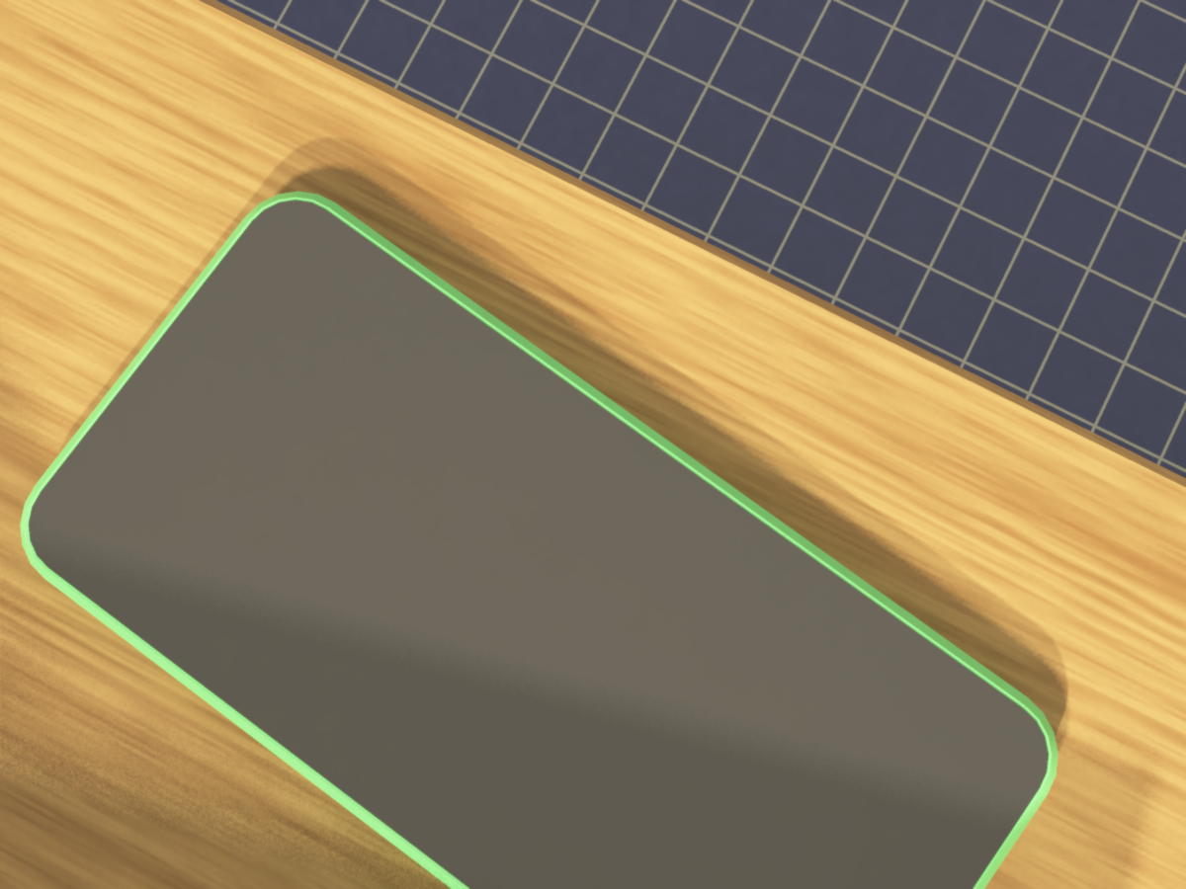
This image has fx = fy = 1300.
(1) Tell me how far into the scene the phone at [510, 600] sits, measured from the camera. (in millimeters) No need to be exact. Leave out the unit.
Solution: 203
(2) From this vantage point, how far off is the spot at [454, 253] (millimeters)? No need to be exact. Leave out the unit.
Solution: 218
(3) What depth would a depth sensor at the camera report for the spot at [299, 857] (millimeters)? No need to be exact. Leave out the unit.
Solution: 206
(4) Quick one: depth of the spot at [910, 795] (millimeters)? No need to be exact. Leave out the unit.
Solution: 198
